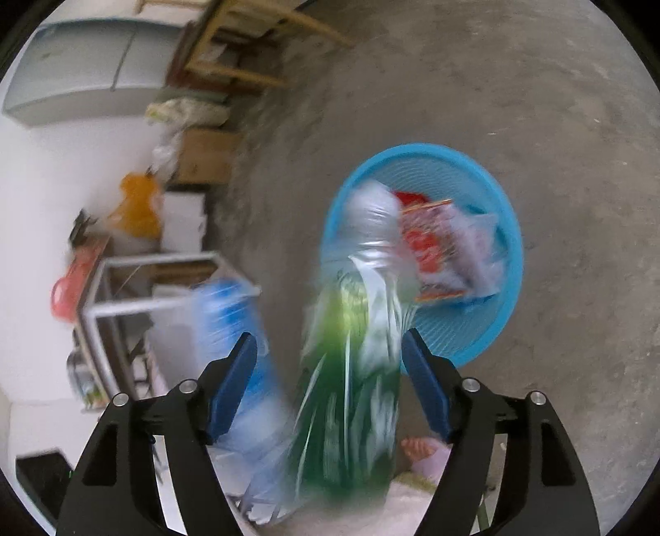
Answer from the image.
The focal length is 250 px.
What distance separates the box at (208,156) from the basket at (512,256)? No need to be exact. Spell it out.
Fifty-one inches.
Which is farther away in this picture, the basket at (512,256) or pixel (186,121)?
Pixel (186,121).
the camera and pixel (151,199) more than 40 inches apart? Answer yes or no.
Yes.
I want to know how far pixel (151,199) is from pixel (489,280). No need to be exact. Spell it out.
Sixty-eight inches.
